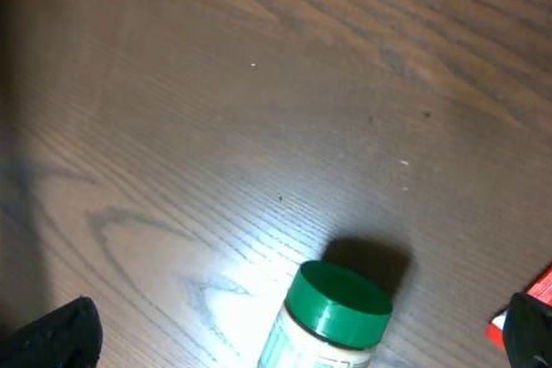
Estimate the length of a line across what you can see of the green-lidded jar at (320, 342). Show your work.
True span ≈ 6.1 cm
Edge pixels: (274, 322), (367, 362)
Span in the image = √((367 - 274)² + (362 - 322)²) = 101 px
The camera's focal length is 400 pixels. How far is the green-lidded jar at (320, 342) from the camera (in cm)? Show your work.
Depth = focal length · true span / span in the image = 400 · 6.1 / 101 = 24.2 cm
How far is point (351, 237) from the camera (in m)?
0.292
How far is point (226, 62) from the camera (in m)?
0.312
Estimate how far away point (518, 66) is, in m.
0.255
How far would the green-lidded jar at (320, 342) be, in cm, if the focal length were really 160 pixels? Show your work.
Depth = focal length · true span / span in the image = 160 · 6.1 / 101 = 9.7 cm
